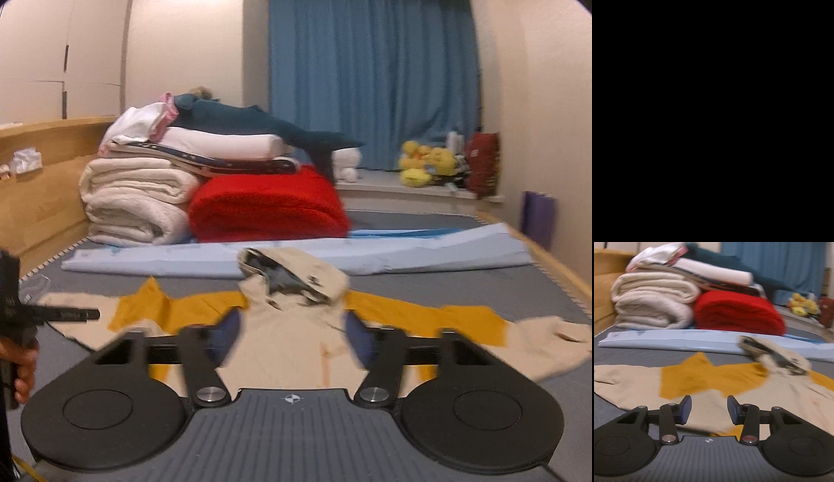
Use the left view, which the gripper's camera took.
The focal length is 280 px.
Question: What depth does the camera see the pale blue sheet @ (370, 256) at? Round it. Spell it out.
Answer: eighty-five centimetres

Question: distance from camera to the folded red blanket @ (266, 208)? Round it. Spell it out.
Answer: ninety-one centimetres

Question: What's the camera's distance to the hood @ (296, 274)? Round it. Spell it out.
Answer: seventy centimetres

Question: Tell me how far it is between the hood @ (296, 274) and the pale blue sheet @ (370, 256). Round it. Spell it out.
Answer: twenty-eight centimetres

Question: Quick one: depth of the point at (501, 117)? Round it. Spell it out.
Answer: one hundred eight centimetres

